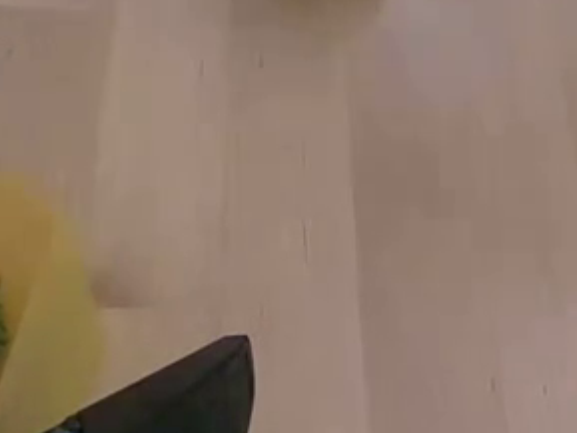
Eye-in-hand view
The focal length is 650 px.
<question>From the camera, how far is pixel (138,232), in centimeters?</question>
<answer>25.2</answer>
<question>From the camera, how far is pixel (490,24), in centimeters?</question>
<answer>28.9</answer>
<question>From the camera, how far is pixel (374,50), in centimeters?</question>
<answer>28.4</answer>
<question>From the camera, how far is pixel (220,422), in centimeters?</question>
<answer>9.5</answer>
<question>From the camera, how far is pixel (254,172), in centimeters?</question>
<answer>25.9</answer>
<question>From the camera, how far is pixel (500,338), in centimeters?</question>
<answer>22.8</answer>
